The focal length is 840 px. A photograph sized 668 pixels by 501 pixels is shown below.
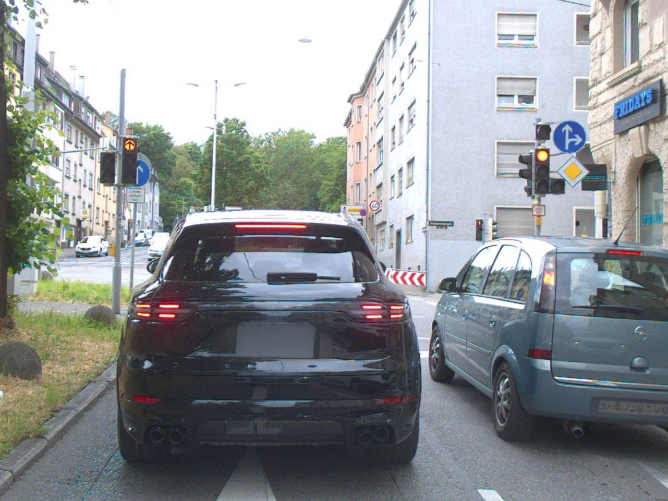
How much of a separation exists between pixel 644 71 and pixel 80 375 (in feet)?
40.1

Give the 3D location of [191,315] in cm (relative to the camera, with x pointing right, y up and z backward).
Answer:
(-85, -37, -497)

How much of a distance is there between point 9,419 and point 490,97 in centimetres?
3306

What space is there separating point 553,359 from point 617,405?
54 centimetres

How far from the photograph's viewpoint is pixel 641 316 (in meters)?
6.38

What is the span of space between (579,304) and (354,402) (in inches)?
90.2

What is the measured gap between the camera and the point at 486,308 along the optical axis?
7.74 m

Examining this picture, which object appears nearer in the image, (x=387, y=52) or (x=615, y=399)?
(x=615, y=399)

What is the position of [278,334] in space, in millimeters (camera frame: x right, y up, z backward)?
(-321, -466, -4890)

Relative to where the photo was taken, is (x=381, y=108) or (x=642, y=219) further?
(x=381, y=108)

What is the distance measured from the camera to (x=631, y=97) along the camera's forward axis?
16272 mm

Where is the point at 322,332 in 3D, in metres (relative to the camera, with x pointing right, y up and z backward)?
(-0.07, -0.45, -4.89)

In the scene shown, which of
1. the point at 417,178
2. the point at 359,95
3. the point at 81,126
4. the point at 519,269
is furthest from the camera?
the point at 81,126

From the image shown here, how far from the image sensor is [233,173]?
61.9 metres

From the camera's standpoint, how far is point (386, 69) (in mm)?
50900

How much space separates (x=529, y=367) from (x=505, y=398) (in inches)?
21.4

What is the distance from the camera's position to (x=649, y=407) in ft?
20.7

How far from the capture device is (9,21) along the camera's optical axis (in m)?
9.71

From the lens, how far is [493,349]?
7277mm

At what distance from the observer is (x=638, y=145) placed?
16.0m

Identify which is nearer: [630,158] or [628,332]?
[628,332]

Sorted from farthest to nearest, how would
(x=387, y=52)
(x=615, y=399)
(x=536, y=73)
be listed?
1. (x=387, y=52)
2. (x=536, y=73)
3. (x=615, y=399)

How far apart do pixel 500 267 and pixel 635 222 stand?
1102cm
